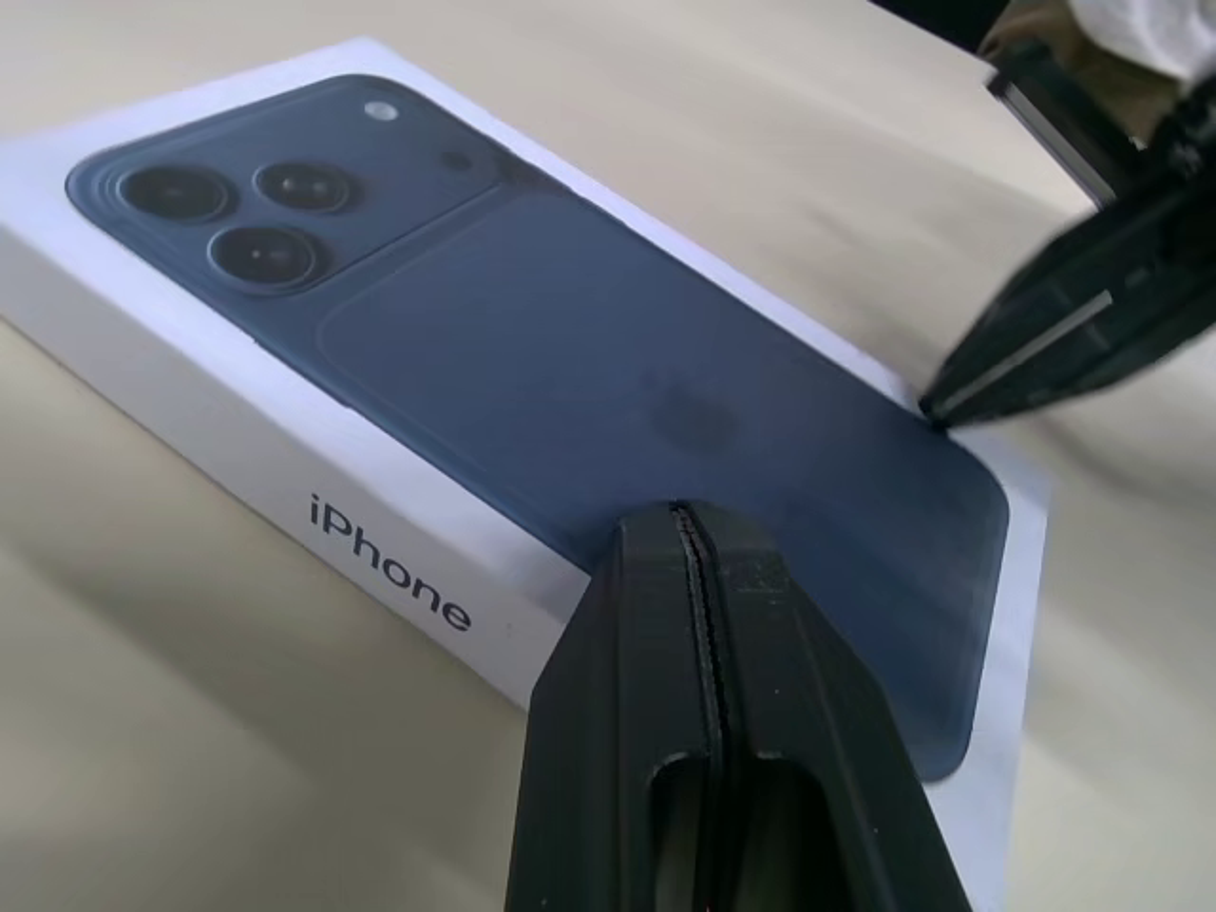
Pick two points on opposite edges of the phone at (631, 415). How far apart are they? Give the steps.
True size ≈ 16.6 cm
Edges: (190, 125), (985, 647)
Apparent size = √((985 − 190)² + (647 − 125)²) = 951 px
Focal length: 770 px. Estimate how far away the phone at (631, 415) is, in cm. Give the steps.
Depth = focal length × true size ÷ apparent size = 770 × 16.6 ÷ 951 = 13.4 cm
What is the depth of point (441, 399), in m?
0.113
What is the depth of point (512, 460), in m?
0.110
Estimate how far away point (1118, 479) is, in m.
0.210
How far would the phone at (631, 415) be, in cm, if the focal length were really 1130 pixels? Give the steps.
Depth = focal length × true size ÷ apparent size = 1130 × 16.6 ÷ 951 = 19.7 cm
